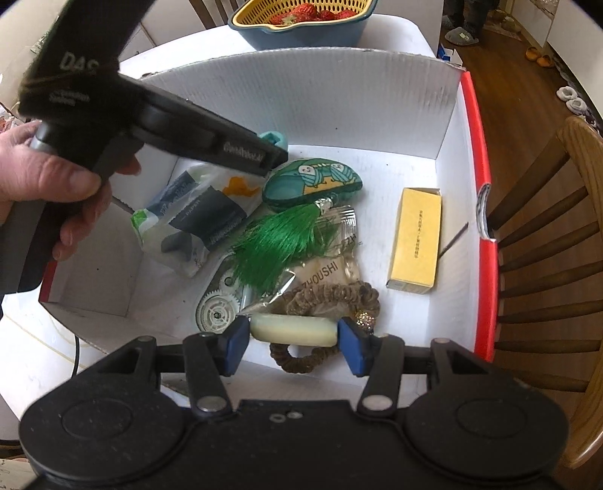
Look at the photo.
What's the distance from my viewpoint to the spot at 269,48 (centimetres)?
Roughly 24.4 cm.
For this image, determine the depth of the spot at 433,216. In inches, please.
7.0 in or so.
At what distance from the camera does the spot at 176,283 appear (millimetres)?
232 mm.
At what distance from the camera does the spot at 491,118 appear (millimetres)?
The camera is 894 mm from the spot at 491,118.
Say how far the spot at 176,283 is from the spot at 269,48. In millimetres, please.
It comes to 267 mm.
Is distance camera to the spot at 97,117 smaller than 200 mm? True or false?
true
